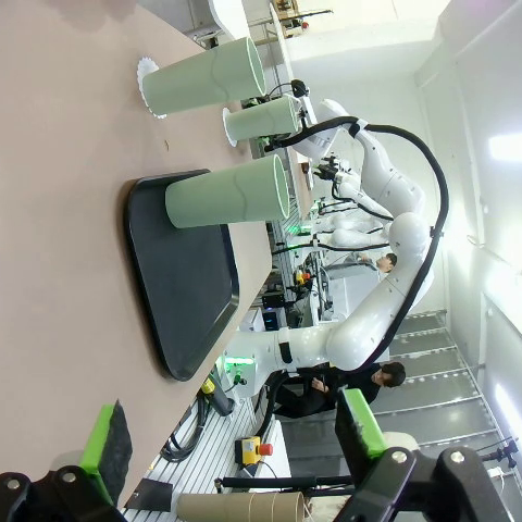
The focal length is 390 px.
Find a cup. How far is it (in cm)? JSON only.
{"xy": [248, 190], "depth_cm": 48.4}
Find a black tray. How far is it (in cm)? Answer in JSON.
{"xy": [186, 271], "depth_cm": 56.9}
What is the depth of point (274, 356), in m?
1.02
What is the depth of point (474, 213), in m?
3.68
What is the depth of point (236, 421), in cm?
108.7
